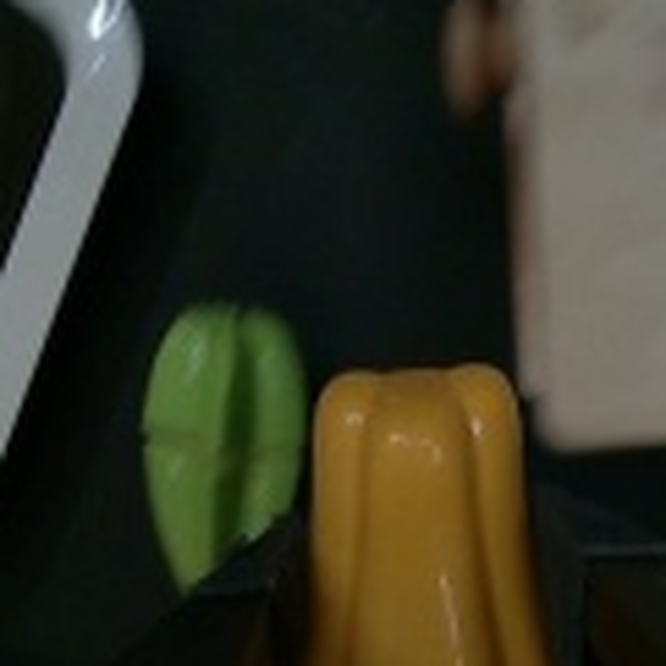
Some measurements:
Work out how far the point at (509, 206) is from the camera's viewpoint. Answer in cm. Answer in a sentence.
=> The camera is separated from the point at (509, 206) by 28.2 centimetres.
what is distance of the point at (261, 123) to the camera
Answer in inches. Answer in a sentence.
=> The estimated depth of the point at (261, 123) from the camera is 12.0 inches.
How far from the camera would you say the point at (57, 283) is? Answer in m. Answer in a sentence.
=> In camera coordinates, the point at (57, 283) has a depth of 0.292 metres.
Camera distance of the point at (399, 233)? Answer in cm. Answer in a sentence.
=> Along the camera's viewing axis, the point at (399, 233) is 29.3 centimetres out.
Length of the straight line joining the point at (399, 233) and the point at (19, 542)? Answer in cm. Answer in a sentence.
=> The 3D distance between the point at (399, 233) and the point at (19, 542) comes to 17.1 centimetres.
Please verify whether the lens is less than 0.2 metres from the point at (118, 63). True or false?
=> false
